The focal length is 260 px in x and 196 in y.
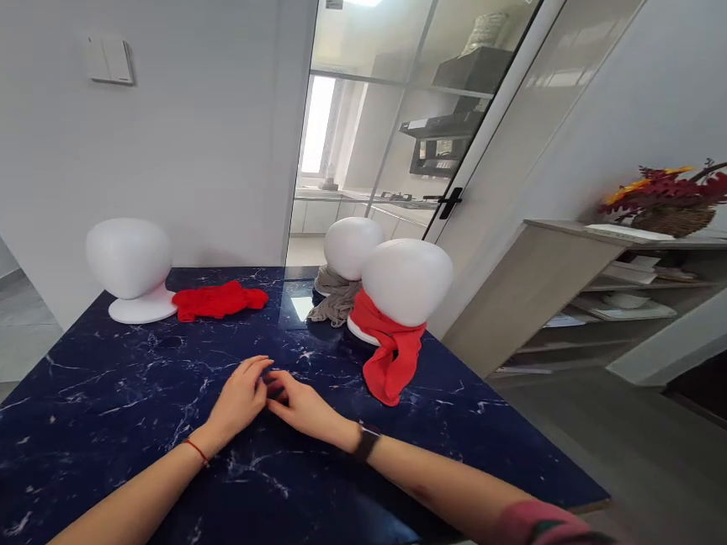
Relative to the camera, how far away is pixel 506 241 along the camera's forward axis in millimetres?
1313

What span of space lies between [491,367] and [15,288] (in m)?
3.160

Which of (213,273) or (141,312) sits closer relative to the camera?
(141,312)

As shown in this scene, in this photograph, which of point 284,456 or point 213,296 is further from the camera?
point 213,296

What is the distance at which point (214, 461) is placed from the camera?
291 millimetres

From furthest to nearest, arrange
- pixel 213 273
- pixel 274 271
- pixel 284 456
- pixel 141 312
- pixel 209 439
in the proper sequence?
1. pixel 274 271
2. pixel 213 273
3. pixel 141 312
4. pixel 284 456
5. pixel 209 439

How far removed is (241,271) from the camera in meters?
0.796

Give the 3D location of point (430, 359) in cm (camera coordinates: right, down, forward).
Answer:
(13.0, 23.9, 60.3)

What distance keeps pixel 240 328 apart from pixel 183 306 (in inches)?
6.13

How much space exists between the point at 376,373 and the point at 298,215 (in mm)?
2990

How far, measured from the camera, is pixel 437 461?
0.336 meters

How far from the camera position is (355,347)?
57.7cm

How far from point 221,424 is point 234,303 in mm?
359

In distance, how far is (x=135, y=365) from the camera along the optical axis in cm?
37.4

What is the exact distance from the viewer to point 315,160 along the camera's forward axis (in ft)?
10.656

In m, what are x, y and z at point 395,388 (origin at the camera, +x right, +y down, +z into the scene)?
(0.052, 0.269, 0.487)

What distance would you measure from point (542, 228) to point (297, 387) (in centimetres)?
119.1

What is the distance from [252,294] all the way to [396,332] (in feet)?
1.171

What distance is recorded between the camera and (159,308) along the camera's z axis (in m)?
0.500

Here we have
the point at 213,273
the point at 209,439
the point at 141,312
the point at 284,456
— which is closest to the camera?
the point at 209,439

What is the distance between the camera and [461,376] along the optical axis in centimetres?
57.3

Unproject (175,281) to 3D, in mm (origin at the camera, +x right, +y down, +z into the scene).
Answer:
(-552, 34, 661)
